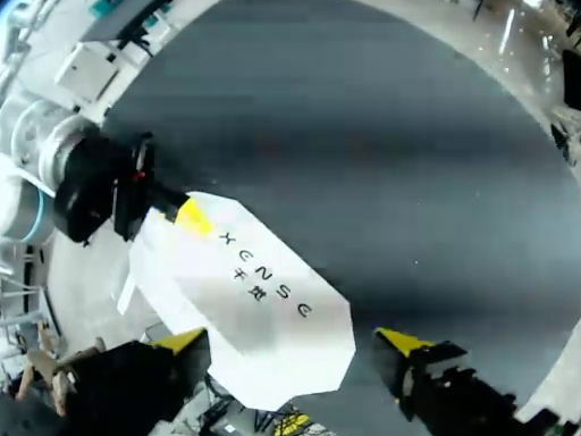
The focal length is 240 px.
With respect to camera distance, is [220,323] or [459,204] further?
[459,204]

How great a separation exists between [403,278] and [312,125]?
251mm

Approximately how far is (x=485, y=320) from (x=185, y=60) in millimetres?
758

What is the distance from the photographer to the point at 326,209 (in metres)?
0.315

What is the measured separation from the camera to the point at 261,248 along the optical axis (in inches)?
10.79

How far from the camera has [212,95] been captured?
0.381 m

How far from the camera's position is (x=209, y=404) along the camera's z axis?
2.956 feet

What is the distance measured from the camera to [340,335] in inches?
9.16

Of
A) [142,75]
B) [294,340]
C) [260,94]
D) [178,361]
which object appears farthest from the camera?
[142,75]

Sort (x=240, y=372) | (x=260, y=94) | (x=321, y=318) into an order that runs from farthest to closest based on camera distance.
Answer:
(x=260, y=94), (x=321, y=318), (x=240, y=372)

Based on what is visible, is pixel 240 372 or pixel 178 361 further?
pixel 240 372

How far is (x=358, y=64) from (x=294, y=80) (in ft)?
0.372

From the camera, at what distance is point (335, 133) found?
32.5 cm

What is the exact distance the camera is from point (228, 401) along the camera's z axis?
91.4 cm

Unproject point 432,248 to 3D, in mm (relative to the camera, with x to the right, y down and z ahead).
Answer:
(193, 36, 279)

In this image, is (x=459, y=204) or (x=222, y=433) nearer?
(x=459, y=204)

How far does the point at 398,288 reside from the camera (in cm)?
28.1

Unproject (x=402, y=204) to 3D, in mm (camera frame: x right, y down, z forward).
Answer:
(150, -20, 295)

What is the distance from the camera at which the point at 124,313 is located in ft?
4.250

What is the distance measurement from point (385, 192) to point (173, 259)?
0.874ft

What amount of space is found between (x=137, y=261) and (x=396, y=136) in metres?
0.357

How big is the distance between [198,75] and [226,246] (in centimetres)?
38.3

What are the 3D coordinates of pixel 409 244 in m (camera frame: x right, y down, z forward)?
(0.157, 0.033, 0.286)
